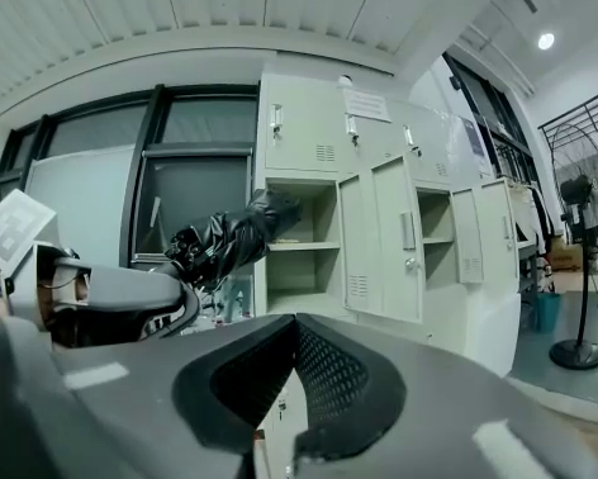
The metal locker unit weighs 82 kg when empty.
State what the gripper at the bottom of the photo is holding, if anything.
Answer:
Nothing visible
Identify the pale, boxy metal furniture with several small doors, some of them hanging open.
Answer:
It is a set of metal storage lockers.
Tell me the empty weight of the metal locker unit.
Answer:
The metal locker unit weighs 82 kg when empty.
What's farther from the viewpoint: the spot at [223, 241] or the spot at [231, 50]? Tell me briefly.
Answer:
The spot at [231, 50], by depth.
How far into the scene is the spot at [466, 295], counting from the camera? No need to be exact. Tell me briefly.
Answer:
701 millimeters or so.
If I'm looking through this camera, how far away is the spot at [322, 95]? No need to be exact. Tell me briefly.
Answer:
Estimated at 631 millimeters.
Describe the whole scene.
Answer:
A wide-angle view shows an indoor room with pale metal lockers, some of whose doors are open. A robot arm with a black covering reaches toward an open compartment on the left, in front of dark-framed windows. On the right there is a black stand with a round base on the floor, and gripper jaws fill the foreground.
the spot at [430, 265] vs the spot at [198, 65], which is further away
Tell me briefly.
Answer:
The spot at [198, 65] is more distant.
